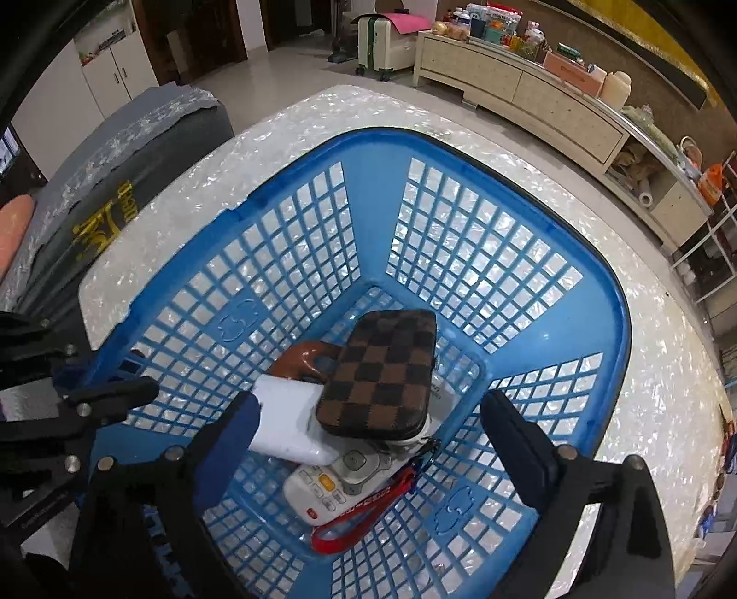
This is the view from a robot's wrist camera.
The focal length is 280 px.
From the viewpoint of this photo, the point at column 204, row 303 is 13.0 centimetres away.
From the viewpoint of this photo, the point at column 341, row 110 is 38.3 centimetres away.
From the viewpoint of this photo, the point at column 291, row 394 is 17.3 centimetres away.
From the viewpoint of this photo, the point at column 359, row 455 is 17.7 centimetres away.
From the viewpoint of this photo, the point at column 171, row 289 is 10.5 centimetres away.
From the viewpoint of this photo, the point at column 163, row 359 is 13.3 centimetres away.
